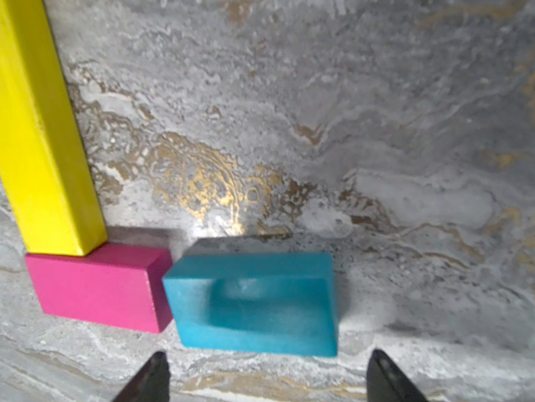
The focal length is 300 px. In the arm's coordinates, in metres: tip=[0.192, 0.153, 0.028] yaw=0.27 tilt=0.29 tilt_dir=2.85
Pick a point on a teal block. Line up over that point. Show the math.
Teal block: at (254, 302)
Spot straight below the gripper: (278, 349)
Error right in the picture: about -0.009 m
Error up in the picture: about 0.017 m
Picture right, in the arm's axes = (cos(yaw), sin(yaw)) = (cos(0.27), sin(0.27)) = (0.964, 0.267)
Picture up, in the arm's axes = (-sin(yaw), cos(yaw)) = (-0.267, 0.964)
Move = error right * picture right + error up * picture up = -0.009 * (0.964, 0.267) + 0.017 * (-0.267, 0.964) = (-0.013, 0.014) m
Target = tip + move = (0.192, 0.153) + (-0.013, 0.014) = (0.179, 0.167) m
Length of the move = sqrt((-0.013)^2 + 0.014^2) = 0.019 m
Lined up before moving (within 0.02 m)? 0.019 < 0.02, so yes
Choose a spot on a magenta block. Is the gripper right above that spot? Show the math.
Magenta block: at (96, 285)
Spot straight below the gripper: (278, 349)
Error right in the picture: about -0.075 m
Error up in the picture: about 0.009 m
Picture right, in the arm's axes = (cos(yaw), sin(yaw)) = (cos(0.27), sin(0.27)) = (0.964, 0.267)
Picture up, in the arm's axes = (-sin(yaw), cos(yaw)) = (-0.267, 0.964)
Move = error right * picture right + error up * picture up = -0.075 * (0.964, 0.267) + 0.009 * (-0.267, 0.964) = (-0.075, -0.011) m
Target = tip + move = (0.192, 0.153) + (-0.075, -0.011) = (0.117, 0.142) m
Length of the move = sqrt((-0.075)^2 + (-0.011)^2) = 0.076 m
Lined up (within 0.02 m)? 0.076 >= 0.02, so no
